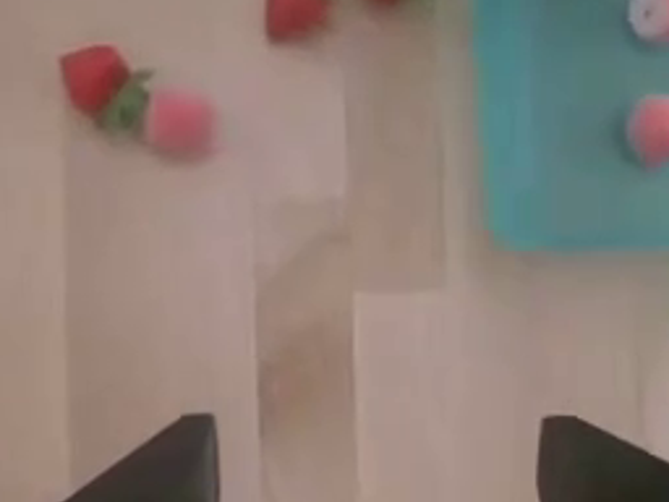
Seen from the camera, the point at column 249, row 163 lies at a depth of 42.7 centimetres.
The estimated depth of the point at column 171, row 377 from the camera is 40.9 centimetres.
As the crow flies, the point at column 223, row 367 to the point at column 126, row 398 is 5.0 centimetres.
The estimated depth of the point at column 343, row 105 from the camera is 43.6 centimetres.
